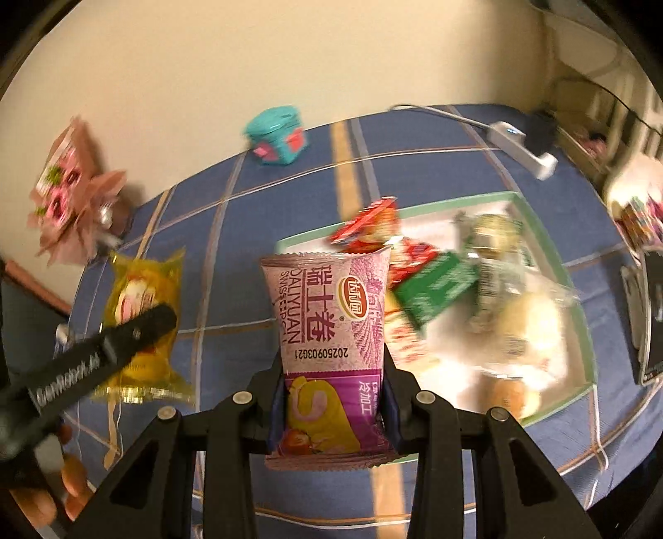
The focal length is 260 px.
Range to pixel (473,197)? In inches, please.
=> 9.4 inches, roughly.
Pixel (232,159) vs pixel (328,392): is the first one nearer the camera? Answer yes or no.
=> no
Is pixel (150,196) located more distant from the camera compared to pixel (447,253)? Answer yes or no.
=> yes
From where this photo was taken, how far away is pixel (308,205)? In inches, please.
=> The depth is 13.1 inches.
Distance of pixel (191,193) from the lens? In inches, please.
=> About 17.8 inches.
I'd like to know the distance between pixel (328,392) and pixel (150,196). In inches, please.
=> ~27.5 inches
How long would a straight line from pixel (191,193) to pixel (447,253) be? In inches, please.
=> About 19.3 inches.
